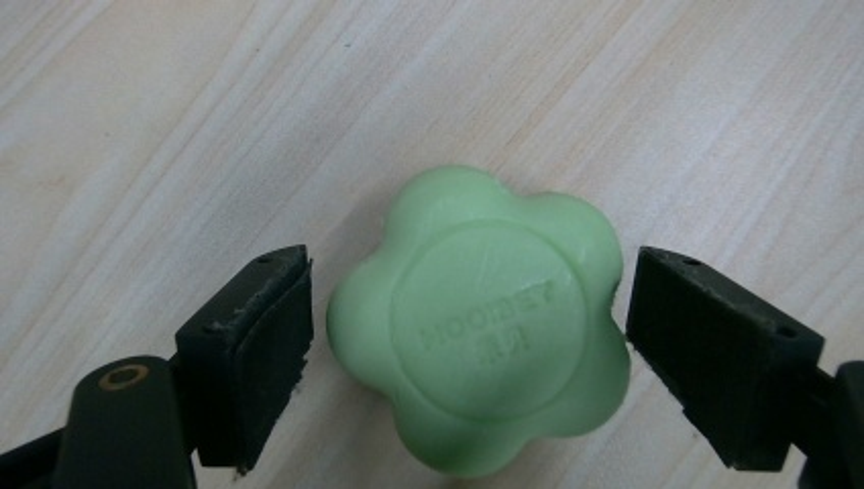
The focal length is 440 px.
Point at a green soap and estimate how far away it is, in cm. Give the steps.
Position in the image: (471, 331)
Opposite edges: (398, 195), (584, 433)
Size in pixels = sqrt((584 - 398)^2 + (433 - 195)^2) = 302 px
True size ≈ 6.2 cm
Depth = focal length * true size / size in pixels = 440 * 6.2 / 302 = 9.0 cm
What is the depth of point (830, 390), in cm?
6.0
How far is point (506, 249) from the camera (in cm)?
8.8
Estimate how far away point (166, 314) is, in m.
0.12
